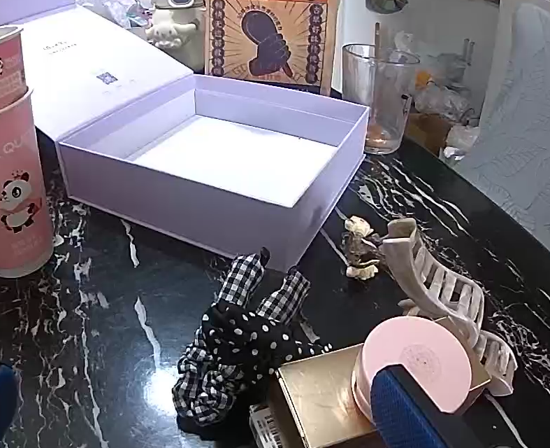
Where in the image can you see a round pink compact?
(417, 362)

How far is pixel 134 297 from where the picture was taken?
27.6 centimetres

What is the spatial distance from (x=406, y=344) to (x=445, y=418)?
0.082m

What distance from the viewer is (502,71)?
1568mm

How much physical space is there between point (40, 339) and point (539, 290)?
0.380 m

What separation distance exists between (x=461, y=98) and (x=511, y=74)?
43.44 inches

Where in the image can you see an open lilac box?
[213,171]

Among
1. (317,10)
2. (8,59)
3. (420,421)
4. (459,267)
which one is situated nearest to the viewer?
(420,421)

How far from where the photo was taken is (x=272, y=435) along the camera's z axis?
189mm

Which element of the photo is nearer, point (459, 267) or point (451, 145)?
point (459, 267)

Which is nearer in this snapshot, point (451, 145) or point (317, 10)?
point (317, 10)

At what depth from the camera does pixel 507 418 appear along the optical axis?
0.709 ft

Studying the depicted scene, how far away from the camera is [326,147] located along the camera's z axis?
0.468 meters

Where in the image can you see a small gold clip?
[359,246]

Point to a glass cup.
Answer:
(379,102)

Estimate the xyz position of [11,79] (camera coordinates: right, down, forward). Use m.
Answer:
(-0.153, -0.090, 0.211)

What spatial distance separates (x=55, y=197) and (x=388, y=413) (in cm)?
36.3

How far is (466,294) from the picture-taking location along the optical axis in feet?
0.732

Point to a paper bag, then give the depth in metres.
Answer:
(268, 11), 0.456 metres

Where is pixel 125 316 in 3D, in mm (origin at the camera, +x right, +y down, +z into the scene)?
(-96, 61, 262)

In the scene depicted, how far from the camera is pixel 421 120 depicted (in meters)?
1.924

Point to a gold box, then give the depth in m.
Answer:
(321, 407), 0.164 m

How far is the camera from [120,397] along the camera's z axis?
0.702ft
